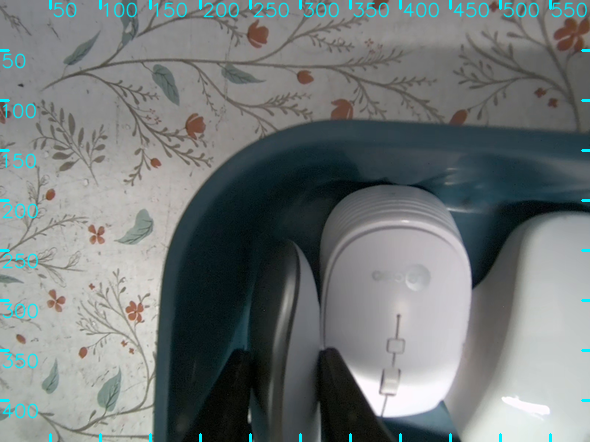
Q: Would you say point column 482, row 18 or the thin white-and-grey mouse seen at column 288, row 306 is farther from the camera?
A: Point column 482, row 18
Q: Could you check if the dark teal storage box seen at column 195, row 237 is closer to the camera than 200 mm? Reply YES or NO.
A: YES
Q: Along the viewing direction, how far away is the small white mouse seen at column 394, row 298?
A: 95 mm
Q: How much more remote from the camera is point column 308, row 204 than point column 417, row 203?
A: 25 mm
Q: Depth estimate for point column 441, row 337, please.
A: 98 mm
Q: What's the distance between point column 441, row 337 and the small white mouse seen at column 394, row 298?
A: 23 mm
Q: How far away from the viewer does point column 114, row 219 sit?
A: 142 mm
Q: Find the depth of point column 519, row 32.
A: 112 mm
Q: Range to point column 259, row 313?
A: 84 mm
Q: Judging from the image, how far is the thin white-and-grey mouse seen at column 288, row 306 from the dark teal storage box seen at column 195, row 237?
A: 35 mm
